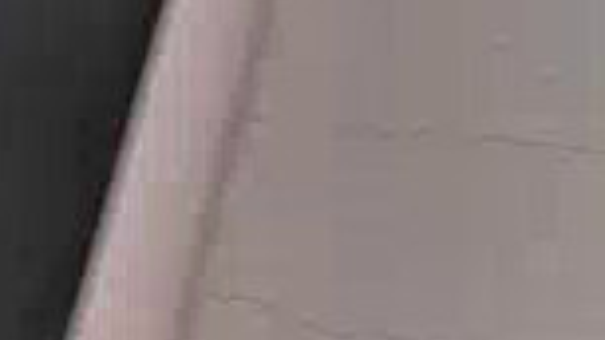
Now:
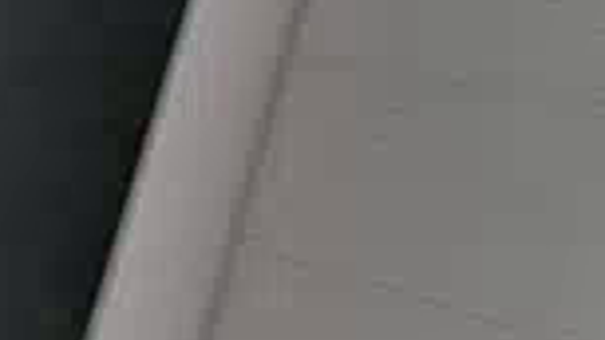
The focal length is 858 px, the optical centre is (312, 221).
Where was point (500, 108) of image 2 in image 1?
[455, 152]
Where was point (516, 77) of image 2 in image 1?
[469, 122]
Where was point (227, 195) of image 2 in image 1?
[190, 240]
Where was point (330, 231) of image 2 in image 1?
[293, 273]
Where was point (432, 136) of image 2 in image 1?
[391, 179]
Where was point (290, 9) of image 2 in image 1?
[248, 58]
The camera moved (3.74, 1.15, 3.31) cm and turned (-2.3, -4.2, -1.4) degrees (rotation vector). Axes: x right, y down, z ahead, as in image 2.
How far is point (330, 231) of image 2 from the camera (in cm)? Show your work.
Match in image 1: (293, 273)
Lens distortion: small
Corrected for the turn = (293, 273) rotated by (2.3, 4.2, 1.4) degrees = (355, 239)
Disparity in x = 355 − 330 = 25 px
Pixels from centre = 355 − 312 = 43 px
Depth = (focal length × move right − pixels from centre × move ahead) / disparity = (858 × 3.74 − 43 × 3.31) / 25 = (3208.92 − 142.33) / 25 = 3066.59 / 25 = 122.7 cm
